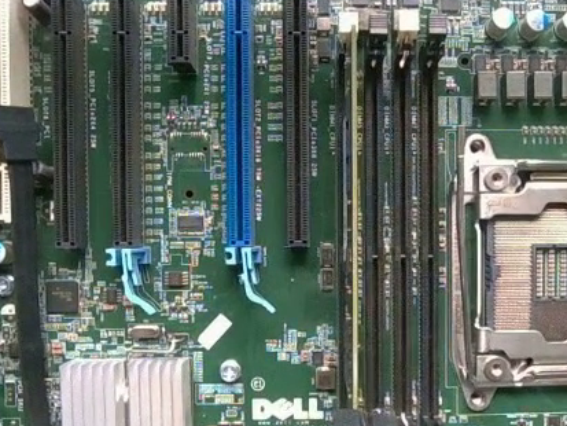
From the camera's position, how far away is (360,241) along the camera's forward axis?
0.198 metres

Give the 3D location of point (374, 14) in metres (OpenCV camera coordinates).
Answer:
(0.031, -0.067, 0.186)

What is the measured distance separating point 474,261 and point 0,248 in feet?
0.560

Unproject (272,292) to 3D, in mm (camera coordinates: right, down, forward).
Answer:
(-4, 30, 201)

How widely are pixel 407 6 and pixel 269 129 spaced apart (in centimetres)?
6.9

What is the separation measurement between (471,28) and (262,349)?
0.143 meters

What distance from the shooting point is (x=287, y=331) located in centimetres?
19.9

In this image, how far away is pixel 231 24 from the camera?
19.8 cm

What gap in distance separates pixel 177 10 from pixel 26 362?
0.446 feet

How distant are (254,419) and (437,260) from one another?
9.0 centimetres

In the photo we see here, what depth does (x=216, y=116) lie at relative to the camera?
206 millimetres

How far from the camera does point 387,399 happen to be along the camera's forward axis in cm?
19.3

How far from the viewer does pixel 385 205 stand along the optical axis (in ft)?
0.653

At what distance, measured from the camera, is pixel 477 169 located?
0.646ft

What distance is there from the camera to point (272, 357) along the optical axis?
0.652 ft

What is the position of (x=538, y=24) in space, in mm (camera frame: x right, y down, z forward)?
(93, -69, 195)

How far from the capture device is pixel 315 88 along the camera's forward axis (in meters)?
0.205

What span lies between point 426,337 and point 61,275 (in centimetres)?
13.7
